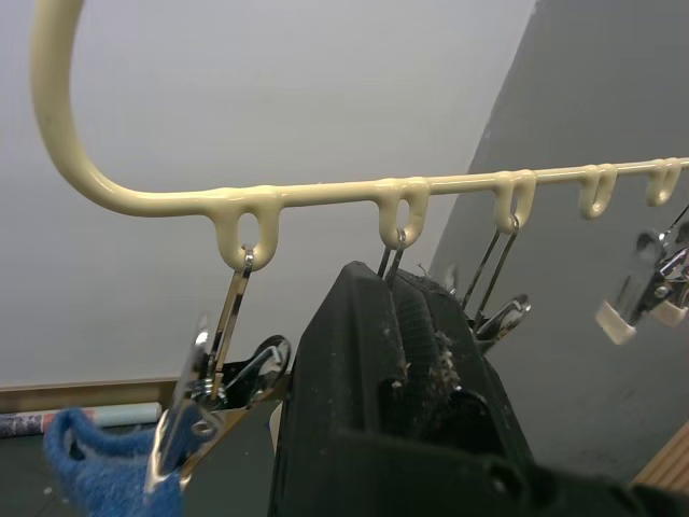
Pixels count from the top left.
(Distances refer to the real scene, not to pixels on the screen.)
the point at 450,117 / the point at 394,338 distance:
0.909 m
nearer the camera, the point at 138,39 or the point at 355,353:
the point at 355,353
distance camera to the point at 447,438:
0.064 m
